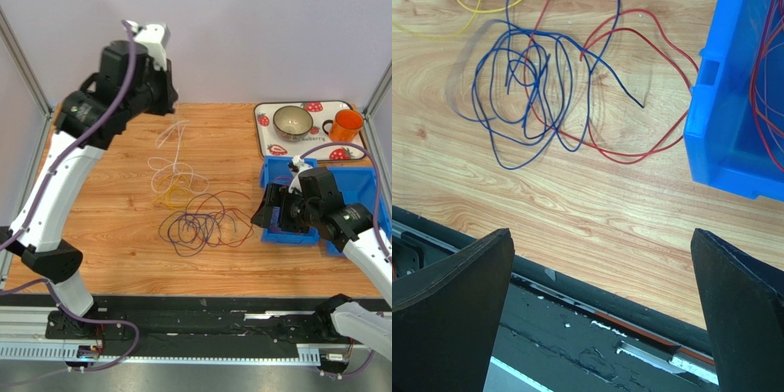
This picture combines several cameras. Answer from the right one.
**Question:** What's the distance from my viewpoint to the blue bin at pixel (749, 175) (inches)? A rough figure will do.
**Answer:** About 8 in.

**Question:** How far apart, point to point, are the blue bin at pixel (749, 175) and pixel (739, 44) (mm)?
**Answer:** About 80 mm.

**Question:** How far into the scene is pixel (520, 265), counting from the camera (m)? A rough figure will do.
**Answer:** About 0.43 m.

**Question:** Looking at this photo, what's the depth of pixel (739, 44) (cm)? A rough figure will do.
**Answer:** About 17 cm.

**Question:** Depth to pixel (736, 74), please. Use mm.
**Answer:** About 191 mm.

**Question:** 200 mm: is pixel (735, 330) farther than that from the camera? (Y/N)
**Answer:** N.

